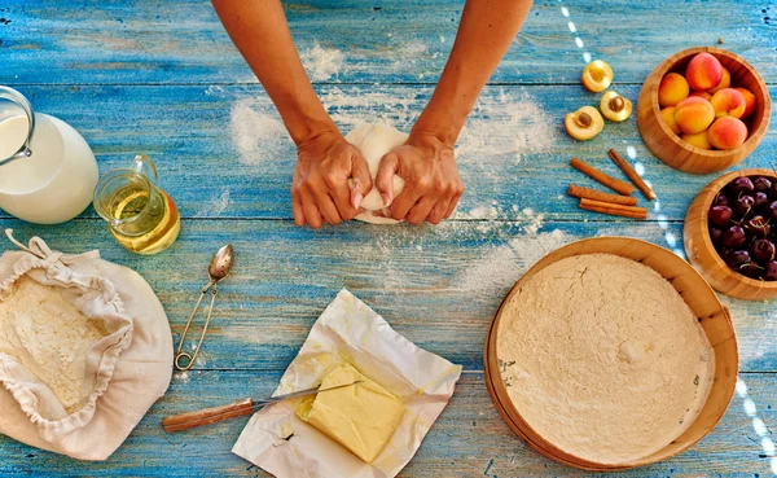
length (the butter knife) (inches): 8.6
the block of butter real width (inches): 2.9
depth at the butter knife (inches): 33.0
